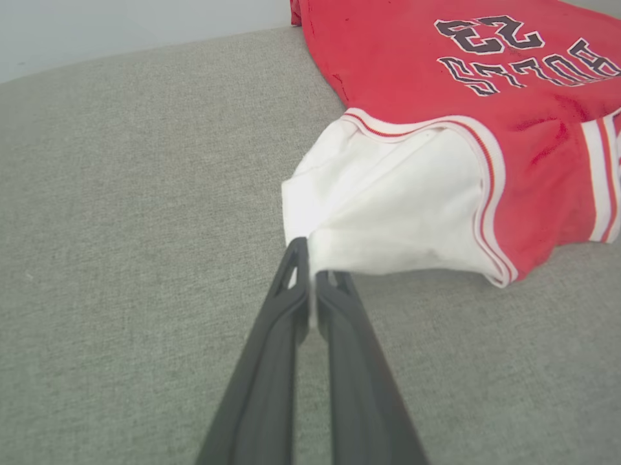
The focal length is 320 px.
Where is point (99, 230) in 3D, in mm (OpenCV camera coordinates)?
(-128, -1, 196)

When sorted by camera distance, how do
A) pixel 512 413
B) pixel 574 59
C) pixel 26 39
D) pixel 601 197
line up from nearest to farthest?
pixel 512 413
pixel 601 197
pixel 574 59
pixel 26 39

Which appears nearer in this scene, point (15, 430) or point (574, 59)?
point (15, 430)

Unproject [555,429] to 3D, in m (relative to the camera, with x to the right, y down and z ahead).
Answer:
(0.112, 0.090, 0.135)

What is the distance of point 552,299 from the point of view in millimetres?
158

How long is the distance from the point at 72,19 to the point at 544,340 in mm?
635

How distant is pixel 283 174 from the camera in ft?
0.680

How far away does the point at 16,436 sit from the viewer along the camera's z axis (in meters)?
0.145

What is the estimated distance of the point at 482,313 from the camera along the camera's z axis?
157 mm

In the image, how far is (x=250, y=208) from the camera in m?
0.195

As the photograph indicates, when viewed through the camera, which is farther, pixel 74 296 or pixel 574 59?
pixel 574 59

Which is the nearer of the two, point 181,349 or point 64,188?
point 181,349

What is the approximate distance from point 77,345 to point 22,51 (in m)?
0.524

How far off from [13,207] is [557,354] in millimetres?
335

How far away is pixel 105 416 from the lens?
14.6 centimetres

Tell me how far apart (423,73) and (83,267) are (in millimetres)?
273

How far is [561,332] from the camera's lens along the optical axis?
0.496 ft

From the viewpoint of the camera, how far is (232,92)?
0.260m

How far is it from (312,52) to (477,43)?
151 mm

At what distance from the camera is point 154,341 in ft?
0.525

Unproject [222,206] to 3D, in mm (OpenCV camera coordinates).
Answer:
(-54, -16, 197)

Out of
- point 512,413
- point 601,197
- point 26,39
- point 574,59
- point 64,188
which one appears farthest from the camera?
point 26,39
